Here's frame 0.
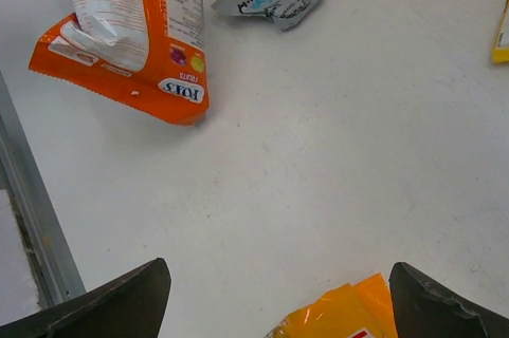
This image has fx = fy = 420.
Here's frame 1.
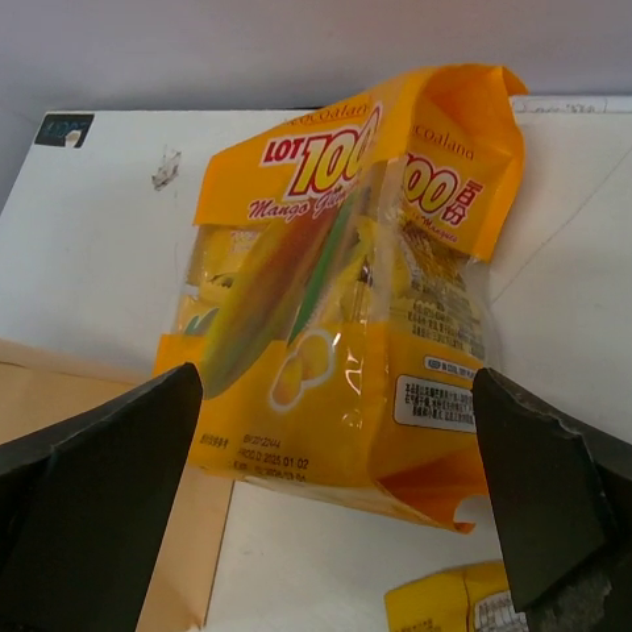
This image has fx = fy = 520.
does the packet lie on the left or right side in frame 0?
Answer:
left
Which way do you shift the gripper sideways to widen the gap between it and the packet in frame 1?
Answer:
left
